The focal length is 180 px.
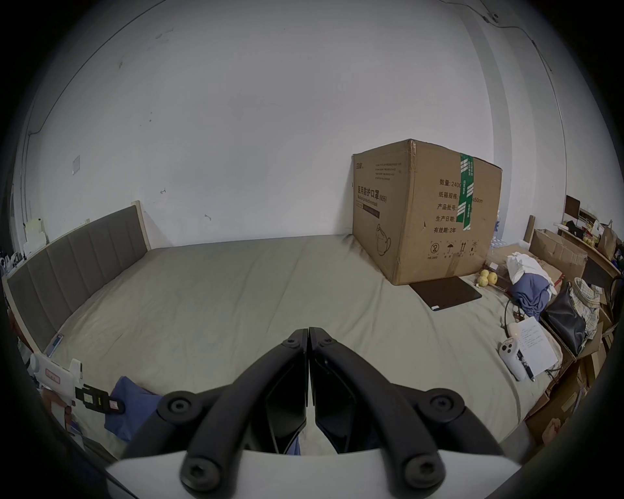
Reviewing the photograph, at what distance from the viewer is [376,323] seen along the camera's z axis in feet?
1.495

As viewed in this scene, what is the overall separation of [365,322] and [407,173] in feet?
1.484

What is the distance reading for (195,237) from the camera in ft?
3.587

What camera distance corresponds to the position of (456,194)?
0.494 meters

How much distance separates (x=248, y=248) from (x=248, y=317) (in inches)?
21.89

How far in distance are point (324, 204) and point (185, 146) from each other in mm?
972

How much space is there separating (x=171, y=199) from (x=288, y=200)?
805 mm

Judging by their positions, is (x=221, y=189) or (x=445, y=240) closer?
(x=445, y=240)

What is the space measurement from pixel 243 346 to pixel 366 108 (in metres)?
1.294

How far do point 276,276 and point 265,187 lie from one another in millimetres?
586

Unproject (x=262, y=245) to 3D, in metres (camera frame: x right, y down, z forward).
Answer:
(-0.279, -0.028, 1.015)

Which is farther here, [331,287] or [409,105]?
[409,105]

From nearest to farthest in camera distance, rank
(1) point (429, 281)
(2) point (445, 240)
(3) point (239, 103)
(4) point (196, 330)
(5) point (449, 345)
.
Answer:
(5) point (449, 345) → (4) point (196, 330) → (2) point (445, 240) → (1) point (429, 281) → (3) point (239, 103)

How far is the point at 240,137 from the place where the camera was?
889 millimetres

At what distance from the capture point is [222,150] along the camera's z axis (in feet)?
2.970

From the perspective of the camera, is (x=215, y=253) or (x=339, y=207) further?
(x=339, y=207)

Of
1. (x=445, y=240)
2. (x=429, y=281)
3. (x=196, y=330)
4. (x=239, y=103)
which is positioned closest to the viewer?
(x=196, y=330)

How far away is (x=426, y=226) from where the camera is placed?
53.7 centimetres

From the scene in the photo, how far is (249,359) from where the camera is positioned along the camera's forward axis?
0.359 meters

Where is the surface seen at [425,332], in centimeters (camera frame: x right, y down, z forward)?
(30.4, 21.9, 40.2)

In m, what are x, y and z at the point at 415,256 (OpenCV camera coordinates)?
(0.358, 0.022, 0.580)

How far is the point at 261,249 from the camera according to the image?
96.3cm

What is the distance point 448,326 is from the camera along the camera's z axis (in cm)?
40.5
